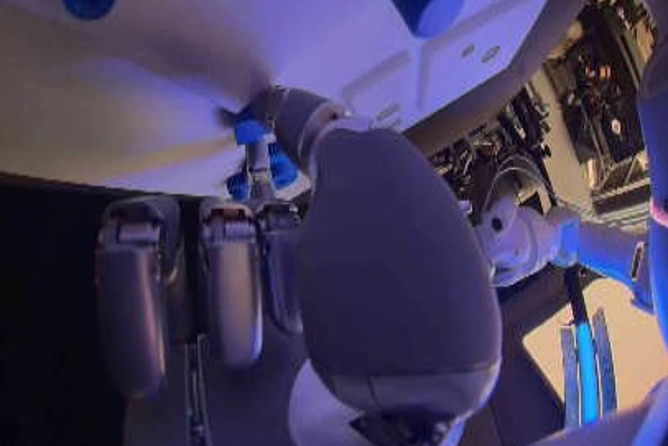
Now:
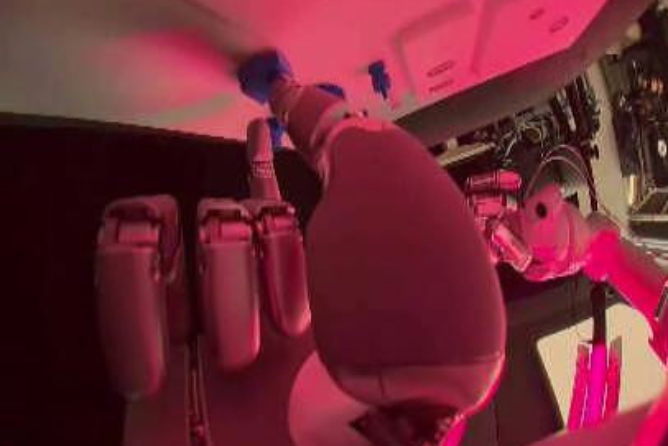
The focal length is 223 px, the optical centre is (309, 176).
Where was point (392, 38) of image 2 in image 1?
[345, 92]
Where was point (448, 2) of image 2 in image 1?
[388, 57]
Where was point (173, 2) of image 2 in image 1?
[156, 74]
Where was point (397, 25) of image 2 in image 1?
[346, 82]
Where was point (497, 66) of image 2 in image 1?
[440, 100]
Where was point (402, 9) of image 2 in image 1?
[349, 69]
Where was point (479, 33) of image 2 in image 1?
[419, 77]
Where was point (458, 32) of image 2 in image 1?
[399, 79]
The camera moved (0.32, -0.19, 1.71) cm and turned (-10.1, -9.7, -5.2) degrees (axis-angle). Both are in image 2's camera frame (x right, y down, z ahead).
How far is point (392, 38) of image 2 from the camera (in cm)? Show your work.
Match in image 1: (345, 92)
Lens distortion: too large to triangulate
Estimated depth ≈ 12.9 cm
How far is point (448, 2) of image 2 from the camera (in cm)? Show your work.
Match in image 1: (388, 57)
Lens distortion: too large to triangulate
Estimated depth ≈ 10.1 cm
